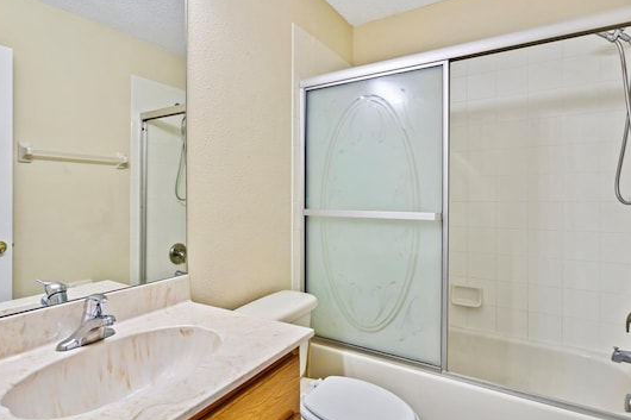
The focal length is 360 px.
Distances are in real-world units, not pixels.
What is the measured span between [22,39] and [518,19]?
2277 millimetres

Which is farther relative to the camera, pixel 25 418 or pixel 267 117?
pixel 267 117

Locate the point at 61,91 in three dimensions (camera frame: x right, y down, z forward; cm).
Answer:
(-65, -31, 88)

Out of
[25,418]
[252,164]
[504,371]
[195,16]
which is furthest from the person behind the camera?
[504,371]

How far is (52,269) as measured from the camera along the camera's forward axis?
880mm

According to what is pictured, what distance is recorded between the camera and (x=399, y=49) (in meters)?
2.35

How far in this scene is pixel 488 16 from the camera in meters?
2.10

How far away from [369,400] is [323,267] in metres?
0.70

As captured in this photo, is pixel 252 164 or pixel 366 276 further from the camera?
pixel 366 276

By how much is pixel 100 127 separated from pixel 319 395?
1214 millimetres

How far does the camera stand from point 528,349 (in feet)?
7.16

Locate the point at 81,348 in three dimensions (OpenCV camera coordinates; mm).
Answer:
(-546, 321, 819)

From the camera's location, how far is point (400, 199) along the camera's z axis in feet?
5.68

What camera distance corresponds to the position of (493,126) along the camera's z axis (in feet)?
7.51

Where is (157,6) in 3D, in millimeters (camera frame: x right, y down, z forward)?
(-515, -664, 1132)

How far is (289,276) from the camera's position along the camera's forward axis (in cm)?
186

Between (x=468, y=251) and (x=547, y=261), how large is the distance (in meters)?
0.41

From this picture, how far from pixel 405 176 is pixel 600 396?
1.50 m

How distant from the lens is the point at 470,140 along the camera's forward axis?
2357 mm

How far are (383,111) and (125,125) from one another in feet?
3.85

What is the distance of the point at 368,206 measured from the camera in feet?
5.95

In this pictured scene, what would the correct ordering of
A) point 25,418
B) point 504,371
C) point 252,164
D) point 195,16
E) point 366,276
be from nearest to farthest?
point 25,418 → point 195,16 → point 252,164 → point 366,276 → point 504,371

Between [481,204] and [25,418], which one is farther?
[481,204]
